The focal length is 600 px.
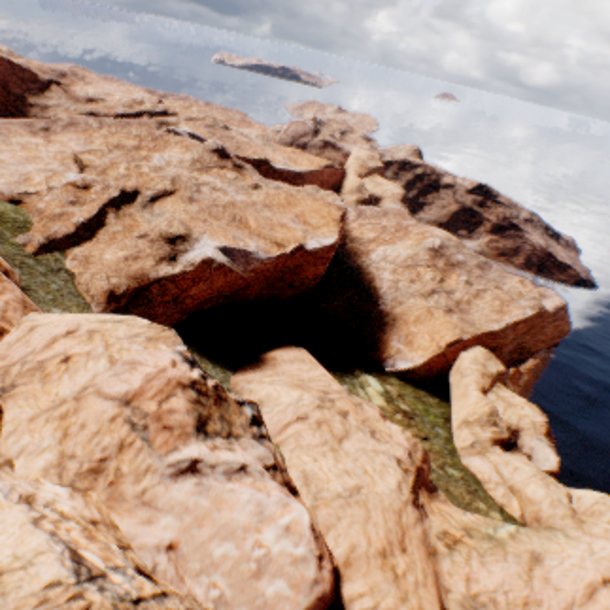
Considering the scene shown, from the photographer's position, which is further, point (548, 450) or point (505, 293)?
point (505, 293)

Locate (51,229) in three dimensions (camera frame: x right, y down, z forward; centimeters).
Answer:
(-1823, -544, 4085)

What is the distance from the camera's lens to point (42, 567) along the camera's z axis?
43.4 feet

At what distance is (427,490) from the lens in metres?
35.0

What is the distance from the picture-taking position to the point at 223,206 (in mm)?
53523

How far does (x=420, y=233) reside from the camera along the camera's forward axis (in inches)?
2883

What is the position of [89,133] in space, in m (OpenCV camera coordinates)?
(-23.92, -19.08, 62.94)

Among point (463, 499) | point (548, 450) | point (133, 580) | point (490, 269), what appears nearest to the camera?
point (133, 580)

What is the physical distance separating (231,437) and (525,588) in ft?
49.4

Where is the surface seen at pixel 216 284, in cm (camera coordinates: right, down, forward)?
(-637, -152, 4164)

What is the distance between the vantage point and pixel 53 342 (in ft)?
85.1

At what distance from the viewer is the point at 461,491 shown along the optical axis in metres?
41.5

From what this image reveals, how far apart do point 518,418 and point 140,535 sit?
3683 centimetres

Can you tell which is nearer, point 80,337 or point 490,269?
point 80,337

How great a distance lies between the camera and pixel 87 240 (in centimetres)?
4280

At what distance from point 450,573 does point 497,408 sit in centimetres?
2234

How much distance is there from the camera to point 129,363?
25.1m

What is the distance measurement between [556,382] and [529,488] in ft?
84.4

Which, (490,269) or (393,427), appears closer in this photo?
(393,427)

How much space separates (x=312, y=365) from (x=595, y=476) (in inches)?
1044

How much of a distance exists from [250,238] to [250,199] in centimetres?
821

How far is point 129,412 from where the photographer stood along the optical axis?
77.9 ft

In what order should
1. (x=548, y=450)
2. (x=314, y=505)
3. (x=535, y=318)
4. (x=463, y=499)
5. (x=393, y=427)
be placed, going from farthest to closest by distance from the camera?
(x=535, y=318) > (x=548, y=450) > (x=463, y=499) > (x=393, y=427) > (x=314, y=505)
